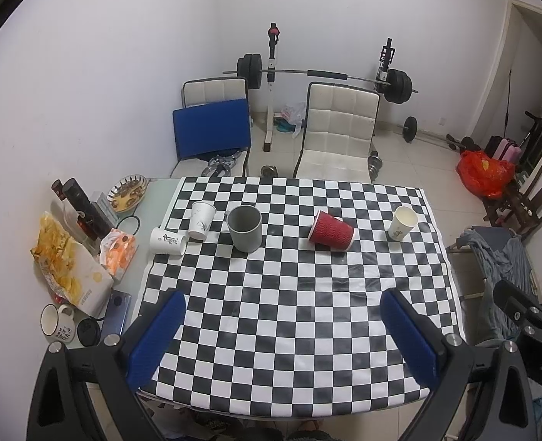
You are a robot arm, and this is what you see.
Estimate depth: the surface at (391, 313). 9.7 cm
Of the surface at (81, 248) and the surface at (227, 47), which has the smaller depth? The surface at (81, 248)
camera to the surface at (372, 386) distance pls 41.5 cm
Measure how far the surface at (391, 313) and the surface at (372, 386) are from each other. 49.8 cm
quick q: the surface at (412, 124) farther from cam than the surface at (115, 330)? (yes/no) Yes
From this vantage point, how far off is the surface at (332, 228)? 59.9 cm
